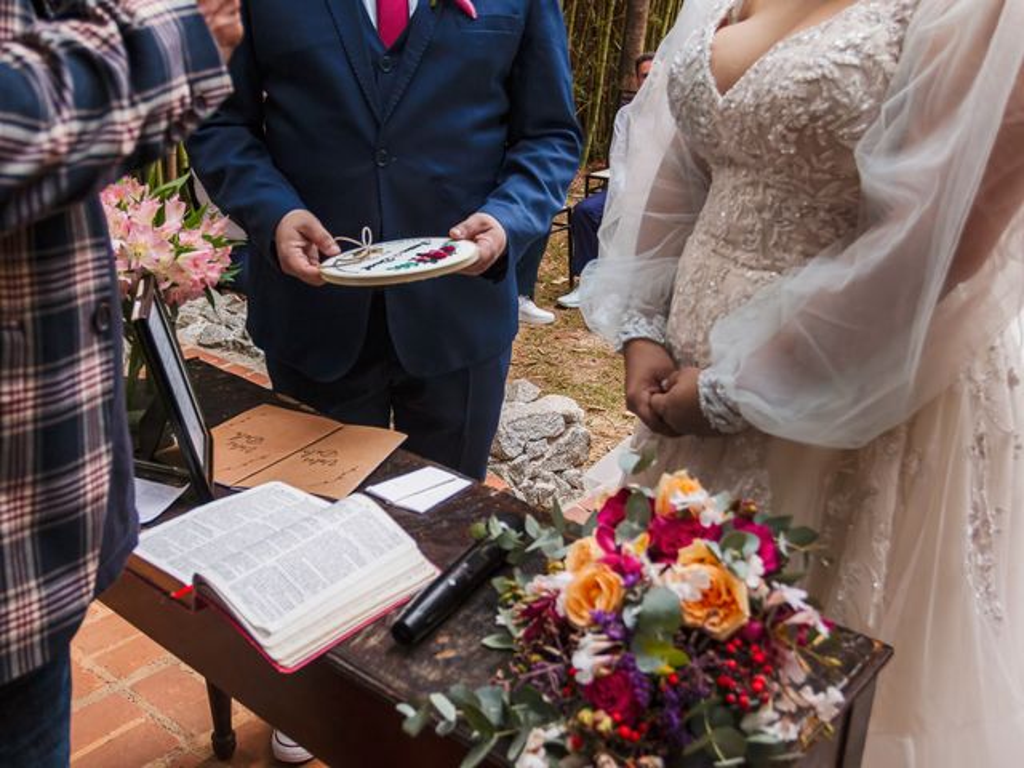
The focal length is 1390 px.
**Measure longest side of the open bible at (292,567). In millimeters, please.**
Around 346 millimeters.

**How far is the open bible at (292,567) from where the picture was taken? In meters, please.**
Around 1.627 meters.

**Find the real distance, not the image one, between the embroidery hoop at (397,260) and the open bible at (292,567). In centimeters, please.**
Around 51.6 centimeters.

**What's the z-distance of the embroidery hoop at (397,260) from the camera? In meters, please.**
Around 1.954 meters.

